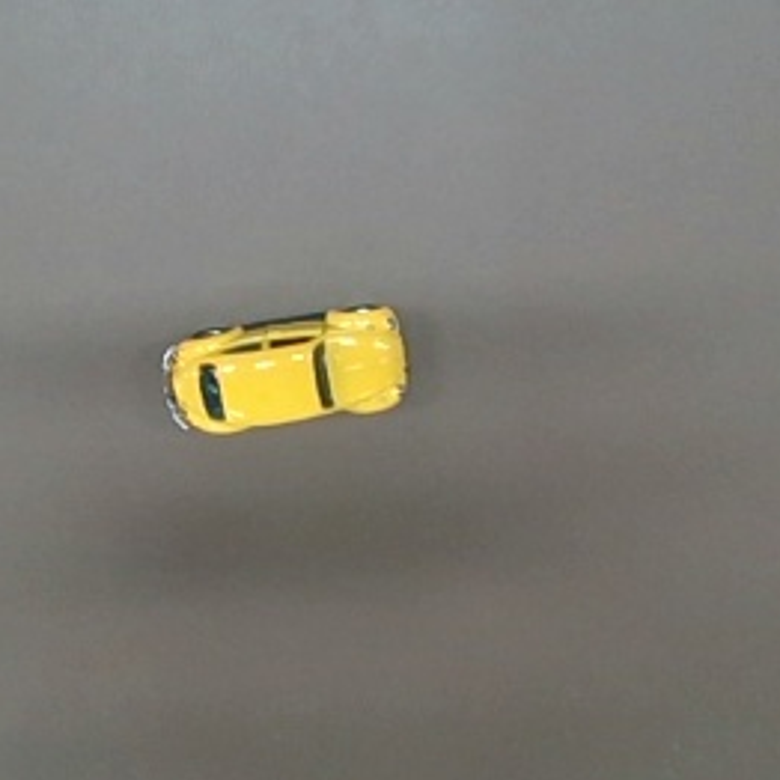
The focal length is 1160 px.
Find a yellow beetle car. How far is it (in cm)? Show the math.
Position in the image: (340, 361)
Opposite edges: (164, 388), (406, 353)
Span in pixels = √((406 - 164)² + (388 - 353)²) = 245 px
Physical span ≈ 11.0 cm
Depth = focal length · physical span / span in pixels = 1160 · 11.0 / 245 = 52.1 cm
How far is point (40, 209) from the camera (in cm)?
51.8
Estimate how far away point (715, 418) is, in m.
0.541
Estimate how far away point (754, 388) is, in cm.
53.8
